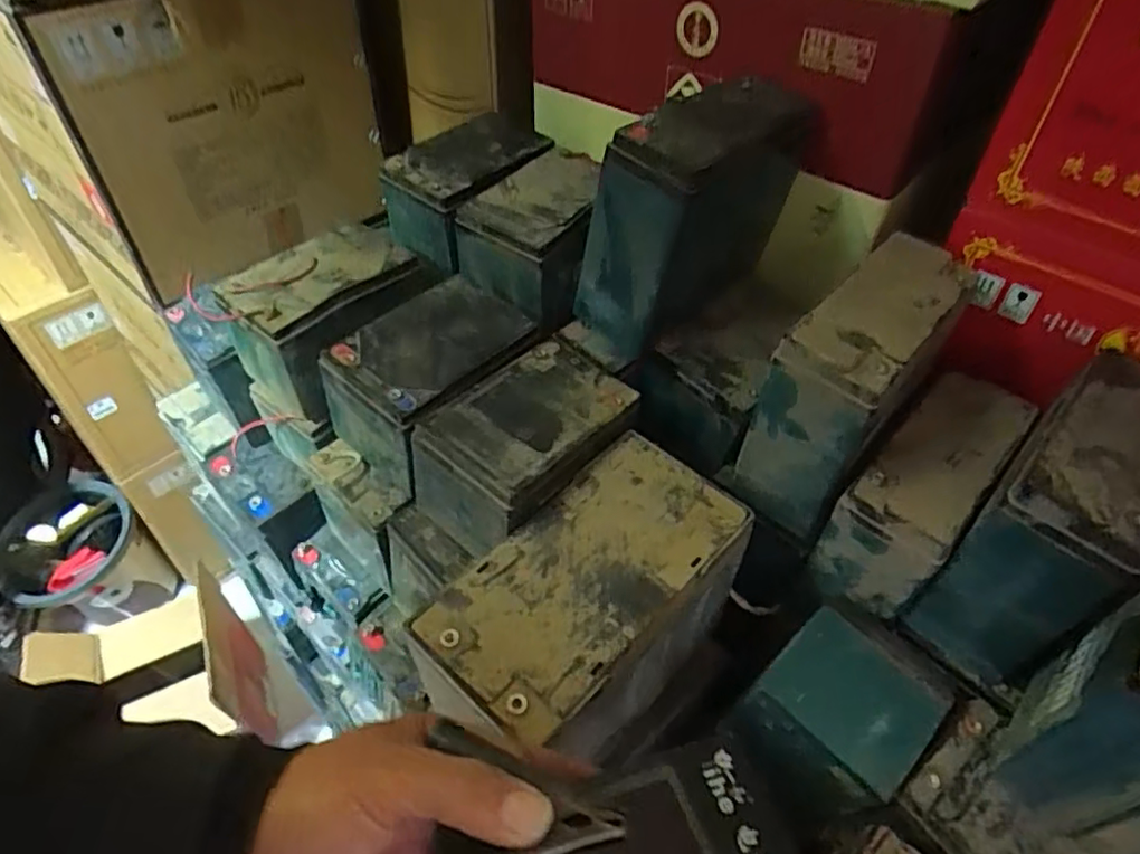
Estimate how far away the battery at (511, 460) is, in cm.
53.9
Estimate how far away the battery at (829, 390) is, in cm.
53.4
